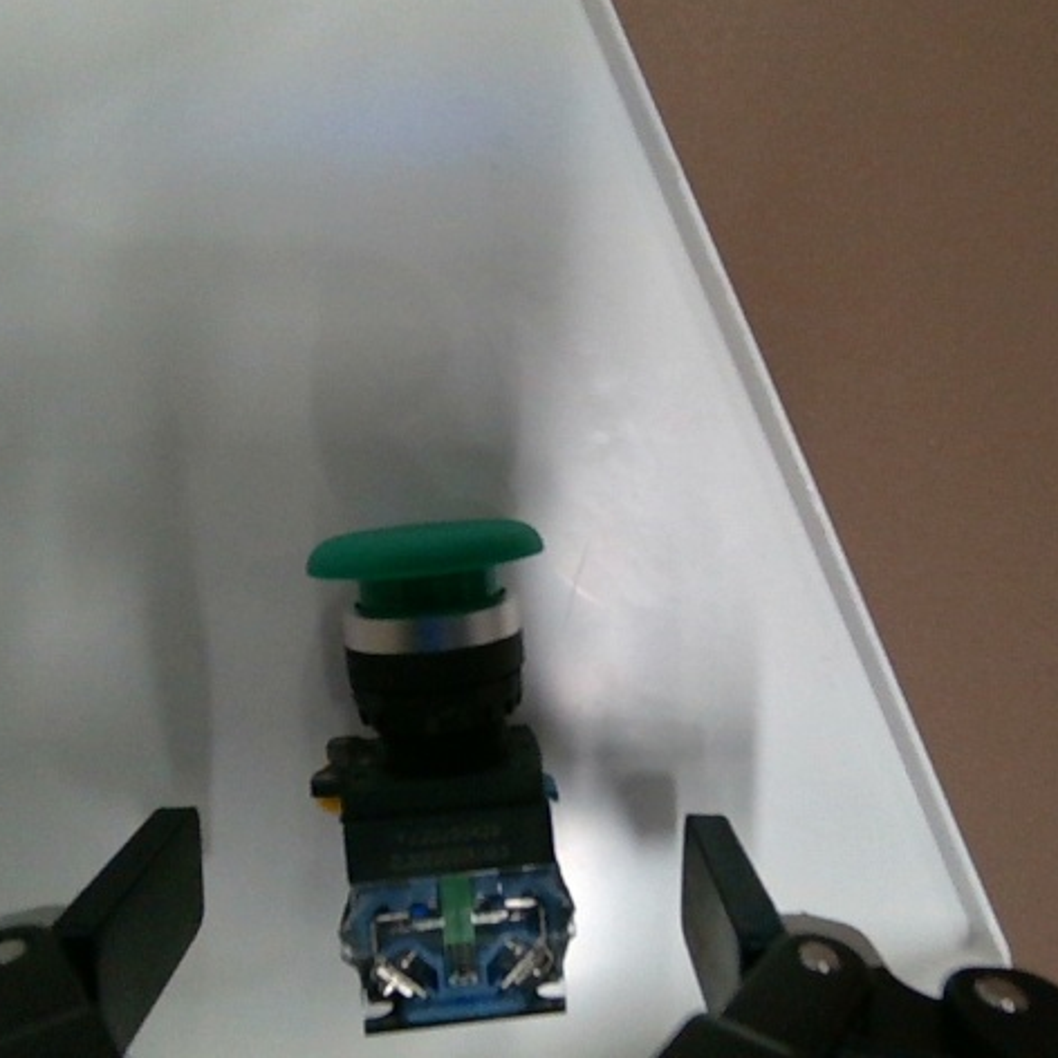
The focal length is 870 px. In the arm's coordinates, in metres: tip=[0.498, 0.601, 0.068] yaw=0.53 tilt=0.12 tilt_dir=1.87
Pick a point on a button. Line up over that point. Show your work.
Button: pixel (438, 745)
Spot straight below the gripper: (450, 839)
Error right in the picture ≈ -0.002 m
Error up in the picture ≈ 0.023 m
Picture right, in the arm's axes = (cos(yaw), sin(yaw)) = (cos(0.53), sin(0.53)) = (0.863, 0.506)
Picture up, in the arm's axes = (-sin(yaw), cos(yaw)) = (-0.506, 0.863)
Move = error right * picture right + error up * picture up = -0.002 * (0.863, 0.506) + 0.023 * (-0.506, 0.863) = (-0.013, 0.019) m
Target = tip + move = (0.498, 0.601) + (-0.013, 0.019) = (0.485, 0.620) m
Distance to move = sqrt((-0.013)^2 + 0.019^2) = 0.023 m
Lined up before the move (within 0.02 m)? 0.023 >= 0.02, so no
